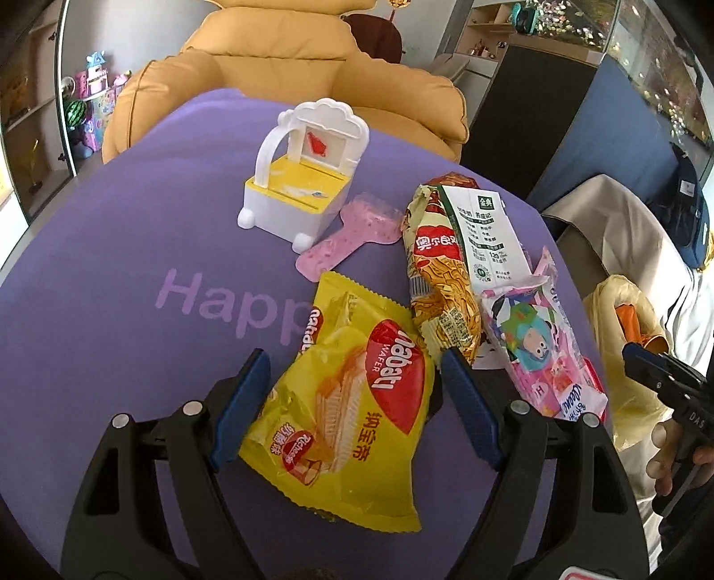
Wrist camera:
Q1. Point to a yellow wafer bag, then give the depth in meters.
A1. x=353, y=402, 0.105 m

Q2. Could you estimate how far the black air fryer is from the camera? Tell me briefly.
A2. I don't see any black air fryer in this image.

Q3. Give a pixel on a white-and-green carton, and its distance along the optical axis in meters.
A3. x=480, y=232, 0.187 m

